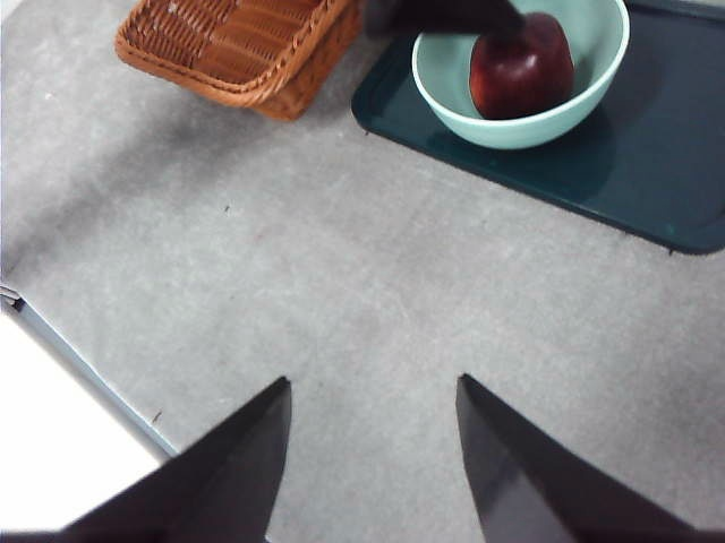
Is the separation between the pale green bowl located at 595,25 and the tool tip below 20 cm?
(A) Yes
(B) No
(B)
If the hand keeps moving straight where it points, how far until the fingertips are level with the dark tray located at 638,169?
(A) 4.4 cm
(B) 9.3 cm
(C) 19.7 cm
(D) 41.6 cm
(C)
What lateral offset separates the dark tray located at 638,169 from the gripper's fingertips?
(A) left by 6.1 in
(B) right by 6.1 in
(B)
